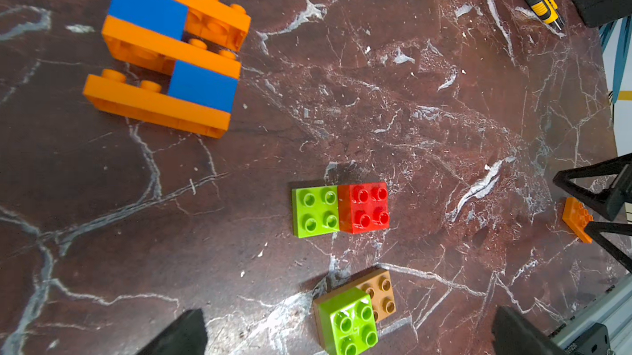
In the wrist camera image, does the gripper need to move up or down to point straight at the lime-green brick near (347, 324)?
Answer: Down.
Does the orange-and-blue build near (163, 18) appear on the left or right relative to the tool tip?
Answer: Left.
Is the tool tip closer to the red square near (362, 200) or the orange brick near (217, 22)?
Answer: The red square.
